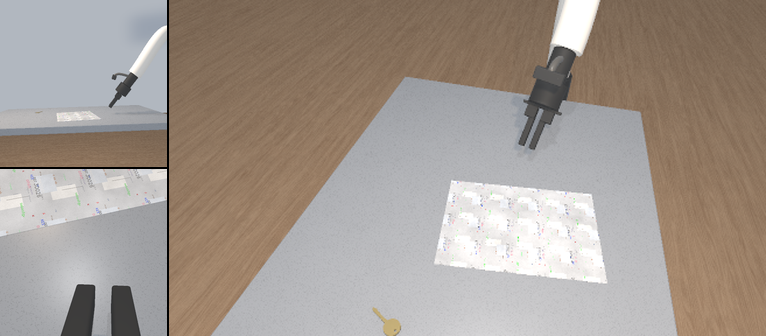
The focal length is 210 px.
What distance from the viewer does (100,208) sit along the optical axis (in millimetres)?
222

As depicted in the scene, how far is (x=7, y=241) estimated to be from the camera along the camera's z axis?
208mm

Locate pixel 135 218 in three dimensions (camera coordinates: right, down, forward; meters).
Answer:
(0.056, -0.037, 0.219)

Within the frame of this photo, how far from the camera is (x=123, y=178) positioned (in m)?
0.237

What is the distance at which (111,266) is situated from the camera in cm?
20.0

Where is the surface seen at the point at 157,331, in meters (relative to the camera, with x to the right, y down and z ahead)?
(0.065, 0.070, 0.179)

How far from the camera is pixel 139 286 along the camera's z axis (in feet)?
0.633

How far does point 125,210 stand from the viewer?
22.2 cm

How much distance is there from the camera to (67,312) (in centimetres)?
18.5

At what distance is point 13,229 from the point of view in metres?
0.213

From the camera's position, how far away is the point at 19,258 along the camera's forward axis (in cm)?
20.3

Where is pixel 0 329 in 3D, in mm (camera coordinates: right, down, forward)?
(-66, 62, 181)
